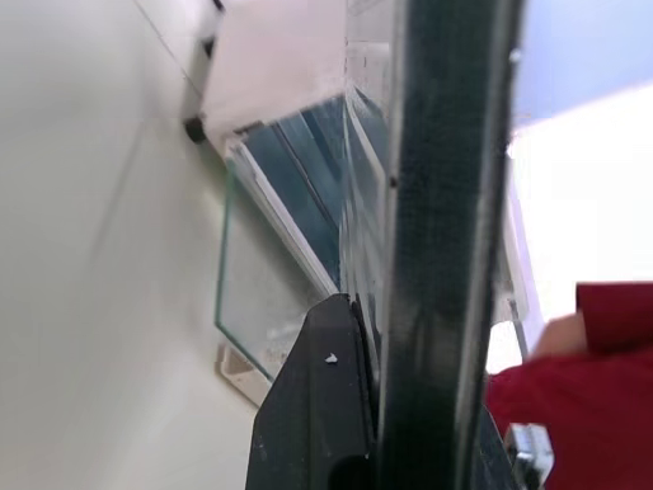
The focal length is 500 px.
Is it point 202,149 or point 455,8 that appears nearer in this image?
point 455,8

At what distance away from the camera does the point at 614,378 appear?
2.716 feet

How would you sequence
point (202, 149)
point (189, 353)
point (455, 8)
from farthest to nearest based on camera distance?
1. point (202, 149)
2. point (189, 353)
3. point (455, 8)

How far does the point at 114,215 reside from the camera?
0.754 feet

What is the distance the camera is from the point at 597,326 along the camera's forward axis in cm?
90.0

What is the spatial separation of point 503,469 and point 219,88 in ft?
1.017

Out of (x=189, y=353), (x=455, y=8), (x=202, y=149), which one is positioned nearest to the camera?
(x=455, y=8)

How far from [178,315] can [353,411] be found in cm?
20.8

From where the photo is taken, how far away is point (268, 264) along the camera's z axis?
0.391 metres

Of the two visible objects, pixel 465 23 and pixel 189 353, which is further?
pixel 189 353

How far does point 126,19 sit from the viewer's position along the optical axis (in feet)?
0.977

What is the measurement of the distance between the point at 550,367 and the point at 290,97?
0.758 meters

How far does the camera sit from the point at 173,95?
328 millimetres

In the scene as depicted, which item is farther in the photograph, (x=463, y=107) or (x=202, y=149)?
(x=202, y=149)

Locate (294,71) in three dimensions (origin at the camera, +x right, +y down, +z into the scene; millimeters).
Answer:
(-20, -106, 310)

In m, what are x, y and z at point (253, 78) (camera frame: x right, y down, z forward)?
(-0.047, -0.107, 0.322)

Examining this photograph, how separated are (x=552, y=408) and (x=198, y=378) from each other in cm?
73.7

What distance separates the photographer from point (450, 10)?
0.147 ft

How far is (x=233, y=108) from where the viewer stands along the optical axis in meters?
0.309

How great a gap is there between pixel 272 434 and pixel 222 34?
15.16 inches

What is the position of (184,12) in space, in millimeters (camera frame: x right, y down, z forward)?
(-110, -181, 390)

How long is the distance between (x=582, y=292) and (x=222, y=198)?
80.9 centimetres

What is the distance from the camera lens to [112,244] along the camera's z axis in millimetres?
222
